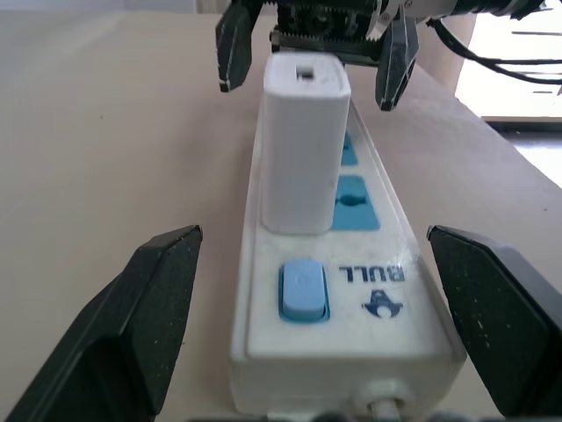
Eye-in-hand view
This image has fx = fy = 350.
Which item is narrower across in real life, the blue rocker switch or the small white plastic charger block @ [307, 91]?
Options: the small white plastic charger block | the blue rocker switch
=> the blue rocker switch
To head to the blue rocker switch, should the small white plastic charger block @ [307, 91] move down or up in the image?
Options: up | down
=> down
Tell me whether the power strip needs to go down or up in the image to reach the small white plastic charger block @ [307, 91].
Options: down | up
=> up
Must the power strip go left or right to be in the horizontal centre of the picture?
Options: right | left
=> left
